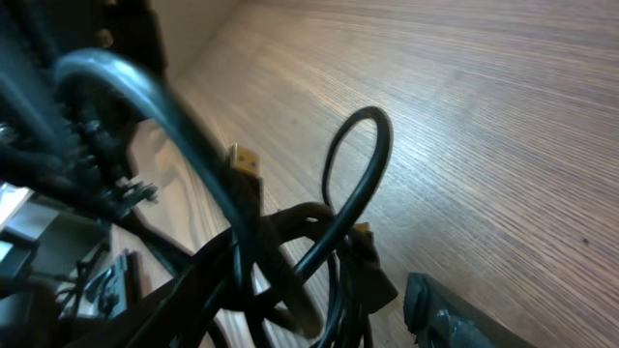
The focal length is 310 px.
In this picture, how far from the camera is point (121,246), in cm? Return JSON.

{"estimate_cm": 53.2}

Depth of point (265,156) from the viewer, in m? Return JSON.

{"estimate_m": 0.406}

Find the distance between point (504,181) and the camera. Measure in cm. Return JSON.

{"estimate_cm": 22.5}

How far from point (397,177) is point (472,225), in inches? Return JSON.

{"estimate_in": 2.9}

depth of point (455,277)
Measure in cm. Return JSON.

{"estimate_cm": 21.6}

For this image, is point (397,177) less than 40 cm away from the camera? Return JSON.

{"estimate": true}

